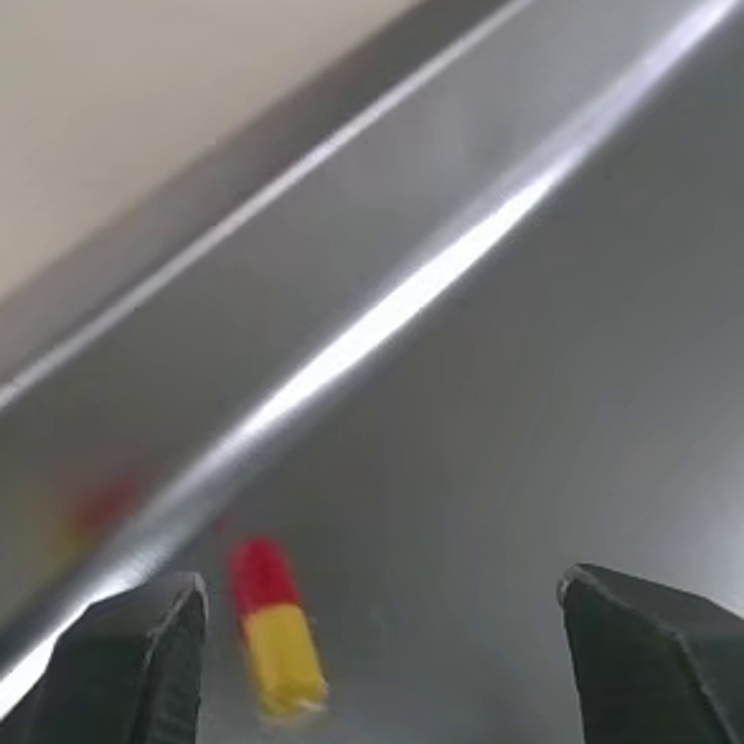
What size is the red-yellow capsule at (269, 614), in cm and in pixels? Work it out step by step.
Physical size ≈ 2.2 cm
Opposite edges: (249, 543), (299, 716)
Size in pixels = sqrt((299 - 249)^2 + (716 - 543)^2) = 180 px
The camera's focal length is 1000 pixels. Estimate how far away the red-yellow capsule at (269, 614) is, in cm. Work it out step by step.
Distance = focal length * physical size / size in pixels = 1000 * 2.2 / 180 = 12.2 cm
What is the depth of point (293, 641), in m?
0.118
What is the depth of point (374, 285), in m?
0.147
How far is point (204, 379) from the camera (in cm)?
13.0
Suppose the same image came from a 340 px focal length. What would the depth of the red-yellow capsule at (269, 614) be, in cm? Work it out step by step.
Distance = focal length * physical size / size in pixels = 340 * 2.2 / 180 = 4.2 cm
